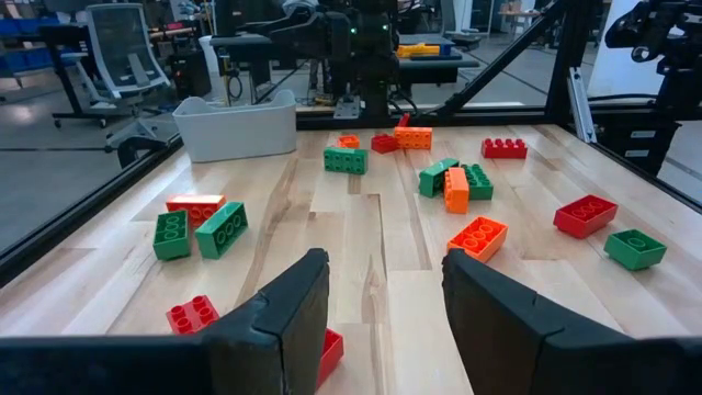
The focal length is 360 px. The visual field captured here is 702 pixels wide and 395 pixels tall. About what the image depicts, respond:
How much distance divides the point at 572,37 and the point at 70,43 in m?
4.244

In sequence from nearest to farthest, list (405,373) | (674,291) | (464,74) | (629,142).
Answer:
(405,373) < (674,291) < (629,142) < (464,74)

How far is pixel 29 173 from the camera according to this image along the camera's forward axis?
2683 millimetres

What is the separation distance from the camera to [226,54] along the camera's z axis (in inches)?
43.10

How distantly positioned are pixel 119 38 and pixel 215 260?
3.399 meters

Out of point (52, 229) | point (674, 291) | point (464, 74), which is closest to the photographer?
point (674, 291)

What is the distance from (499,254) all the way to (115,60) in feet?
11.565

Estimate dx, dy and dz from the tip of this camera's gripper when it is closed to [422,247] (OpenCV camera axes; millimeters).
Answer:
(61, 28, 256)

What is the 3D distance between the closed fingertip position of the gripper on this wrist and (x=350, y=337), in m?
0.182

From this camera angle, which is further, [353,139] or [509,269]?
[353,139]

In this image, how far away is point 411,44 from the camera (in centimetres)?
118.9

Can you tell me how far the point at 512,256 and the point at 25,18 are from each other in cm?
530.5

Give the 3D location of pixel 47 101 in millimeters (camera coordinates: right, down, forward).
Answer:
(-3946, -1284, 4529)

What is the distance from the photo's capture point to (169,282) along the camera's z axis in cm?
33.0

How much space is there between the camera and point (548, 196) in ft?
1.474

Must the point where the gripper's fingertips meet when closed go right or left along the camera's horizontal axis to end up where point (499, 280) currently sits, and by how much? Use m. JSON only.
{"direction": "right", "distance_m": 0.023}

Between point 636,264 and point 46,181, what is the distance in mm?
3364

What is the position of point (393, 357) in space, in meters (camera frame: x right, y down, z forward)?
(0.028, 0.112, 0.254)

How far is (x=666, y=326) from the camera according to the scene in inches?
10.54

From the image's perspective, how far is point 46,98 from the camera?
184.08 inches

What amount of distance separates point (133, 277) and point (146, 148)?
1.088 ft

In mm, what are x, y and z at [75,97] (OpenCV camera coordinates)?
(-2883, -1075, 3633)

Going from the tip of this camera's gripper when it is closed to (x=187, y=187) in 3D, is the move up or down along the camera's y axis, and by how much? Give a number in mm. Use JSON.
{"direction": "up", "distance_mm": 39}

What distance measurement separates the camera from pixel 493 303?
0.240 ft

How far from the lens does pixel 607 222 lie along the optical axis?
383 millimetres

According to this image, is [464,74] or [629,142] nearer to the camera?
[629,142]

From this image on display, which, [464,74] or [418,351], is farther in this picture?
[464,74]
